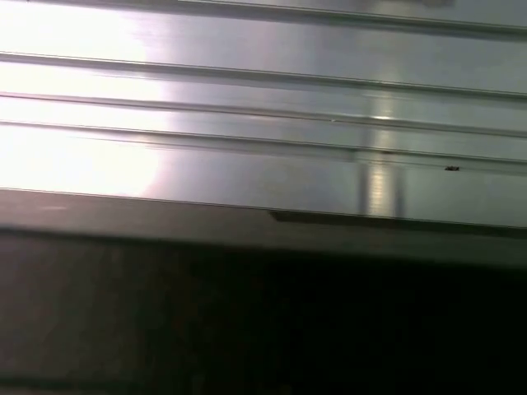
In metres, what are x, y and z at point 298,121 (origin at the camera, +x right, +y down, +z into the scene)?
(0.023, -0.049, 0.201)

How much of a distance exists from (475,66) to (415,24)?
4.5 cm

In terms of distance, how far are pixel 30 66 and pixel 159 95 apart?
7.9cm

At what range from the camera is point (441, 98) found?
0.652 ft

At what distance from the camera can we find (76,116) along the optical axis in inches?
7.83

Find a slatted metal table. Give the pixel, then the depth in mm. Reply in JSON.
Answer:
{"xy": [263, 165], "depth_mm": 203}

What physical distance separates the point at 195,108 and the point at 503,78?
0.615 ft

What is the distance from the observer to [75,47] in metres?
0.19

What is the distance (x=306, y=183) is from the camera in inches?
8.04

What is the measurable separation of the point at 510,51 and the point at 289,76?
0.437ft

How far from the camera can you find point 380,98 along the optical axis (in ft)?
0.65

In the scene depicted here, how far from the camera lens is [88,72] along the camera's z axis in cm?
19.6

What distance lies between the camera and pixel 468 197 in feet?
0.68

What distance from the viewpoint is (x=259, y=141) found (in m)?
0.20

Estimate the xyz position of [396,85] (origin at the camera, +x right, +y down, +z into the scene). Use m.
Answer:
(0.081, -0.069, 0.194)
